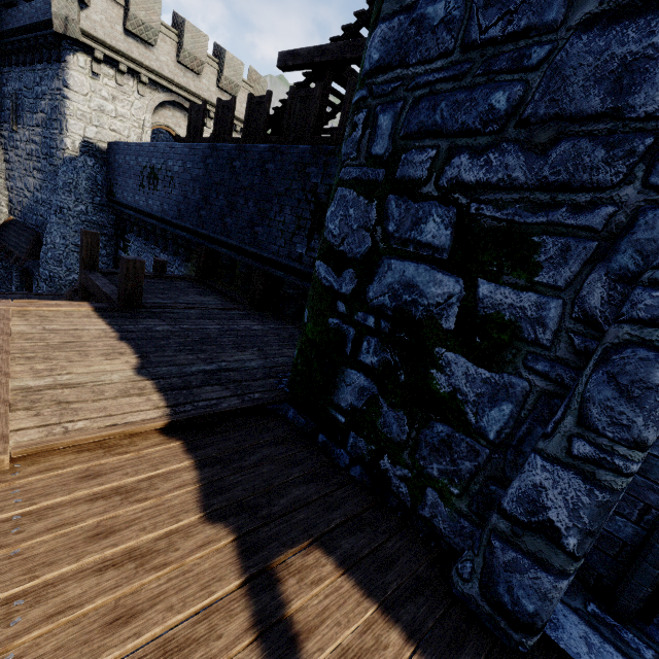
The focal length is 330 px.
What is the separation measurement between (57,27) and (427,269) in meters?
19.8

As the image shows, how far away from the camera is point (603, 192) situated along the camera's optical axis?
2.10 m

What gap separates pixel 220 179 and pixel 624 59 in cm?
928

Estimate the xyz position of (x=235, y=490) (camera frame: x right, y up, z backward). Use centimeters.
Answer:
(-86, -146, -299)

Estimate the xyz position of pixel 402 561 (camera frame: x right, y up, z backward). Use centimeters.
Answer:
(60, -191, -272)

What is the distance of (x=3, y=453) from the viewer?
2621 millimetres

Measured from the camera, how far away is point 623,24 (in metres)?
2.02

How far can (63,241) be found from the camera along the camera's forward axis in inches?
619

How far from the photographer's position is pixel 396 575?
8.50 ft

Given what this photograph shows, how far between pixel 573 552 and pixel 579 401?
0.98m

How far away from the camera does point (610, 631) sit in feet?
8.20

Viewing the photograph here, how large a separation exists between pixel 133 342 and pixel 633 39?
6.06 metres

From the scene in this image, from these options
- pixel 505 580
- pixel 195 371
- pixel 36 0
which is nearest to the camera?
pixel 505 580

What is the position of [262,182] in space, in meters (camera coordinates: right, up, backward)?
(-1.68, 3.65, -8.19)

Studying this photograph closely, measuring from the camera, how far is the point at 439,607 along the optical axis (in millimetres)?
2434

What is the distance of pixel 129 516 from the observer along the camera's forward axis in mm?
2520

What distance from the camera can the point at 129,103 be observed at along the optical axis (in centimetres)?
1633

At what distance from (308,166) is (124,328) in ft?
16.0

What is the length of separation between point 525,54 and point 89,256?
9.30 meters

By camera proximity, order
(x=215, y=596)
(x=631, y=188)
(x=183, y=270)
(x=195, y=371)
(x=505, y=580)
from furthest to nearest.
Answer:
(x=183, y=270) → (x=195, y=371) → (x=505, y=580) → (x=215, y=596) → (x=631, y=188)

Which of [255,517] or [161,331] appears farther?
[161,331]

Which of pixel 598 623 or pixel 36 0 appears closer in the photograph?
pixel 598 623

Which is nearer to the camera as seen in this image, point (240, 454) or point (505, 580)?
point (505, 580)
